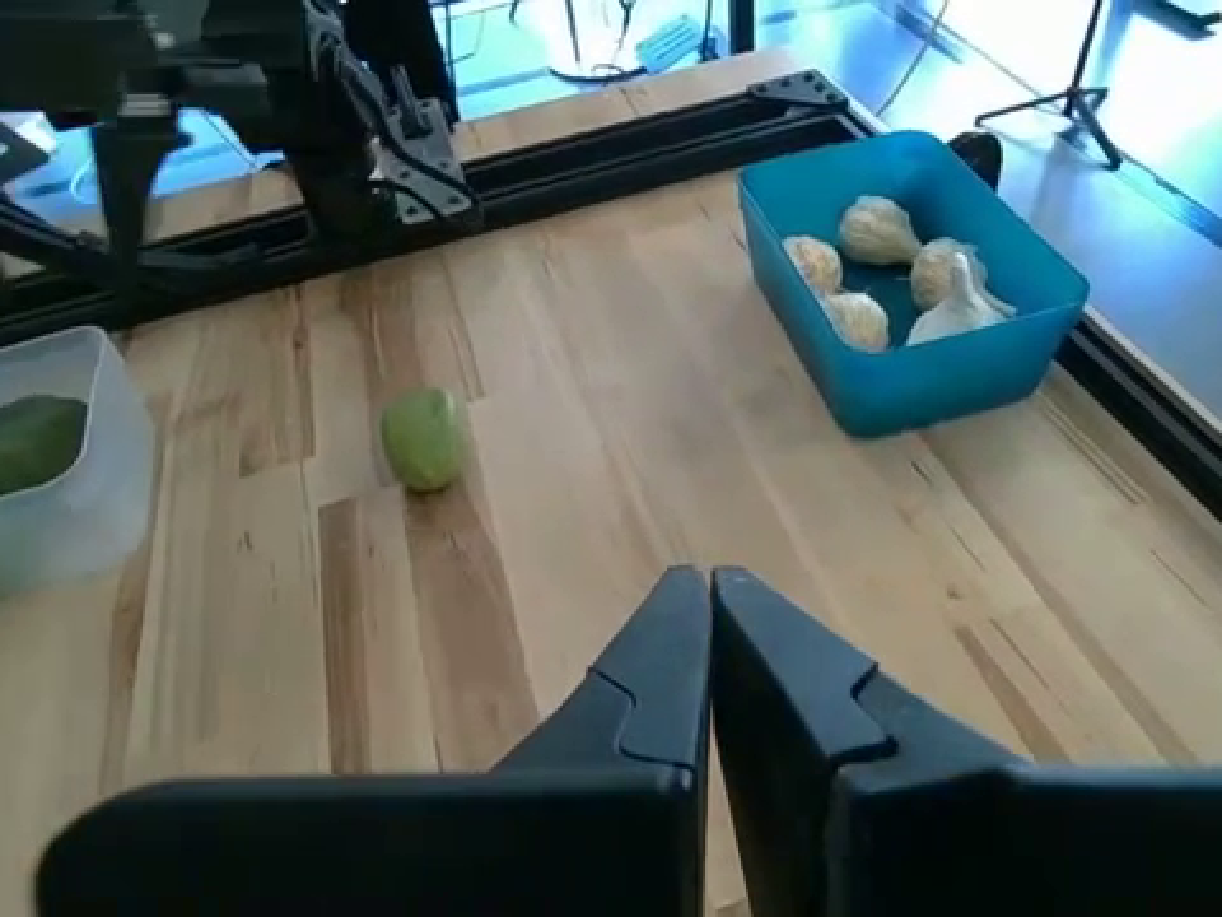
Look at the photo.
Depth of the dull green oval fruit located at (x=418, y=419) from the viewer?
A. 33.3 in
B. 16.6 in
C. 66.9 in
B
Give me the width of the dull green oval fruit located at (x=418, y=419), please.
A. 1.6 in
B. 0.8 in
A
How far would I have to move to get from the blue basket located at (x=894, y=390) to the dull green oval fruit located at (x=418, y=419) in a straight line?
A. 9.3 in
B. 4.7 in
A
